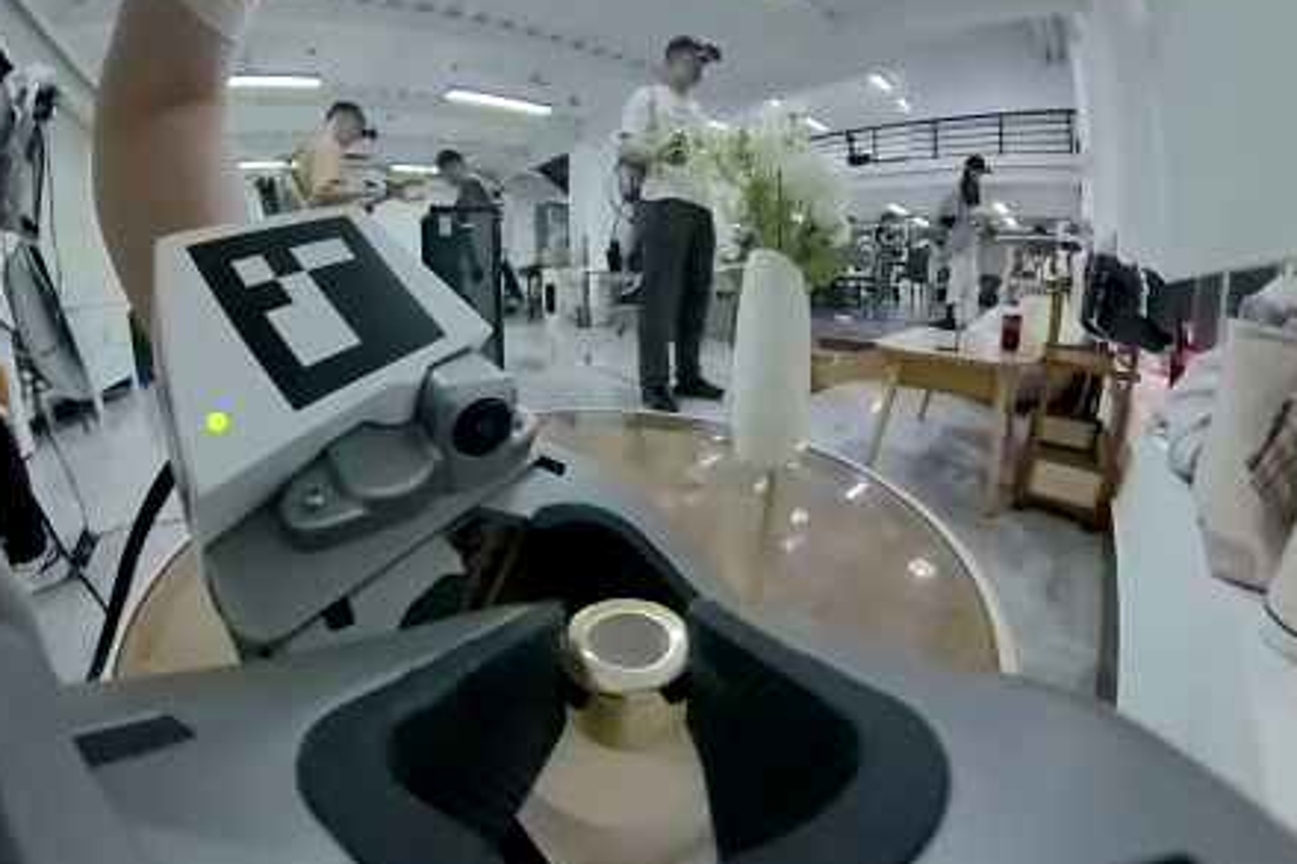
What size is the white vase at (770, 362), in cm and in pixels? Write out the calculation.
Real size: about 21.4 cm
Edges: (770, 252), (770, 467)
Size in pixels = 467 - 252 = 215 px
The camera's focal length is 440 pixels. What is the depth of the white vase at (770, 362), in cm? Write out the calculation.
Depth = focal length * real size / size in pixels = 440 * 21.4 / 215 = 43.8 cm
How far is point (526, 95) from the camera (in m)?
4.678
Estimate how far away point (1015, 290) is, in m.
2.713
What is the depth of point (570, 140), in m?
5.028
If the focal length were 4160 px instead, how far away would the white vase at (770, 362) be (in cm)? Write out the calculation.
Depth = focal length * real size / size in pixels = 4160 * 21.4 / 215 = 414.1 cm
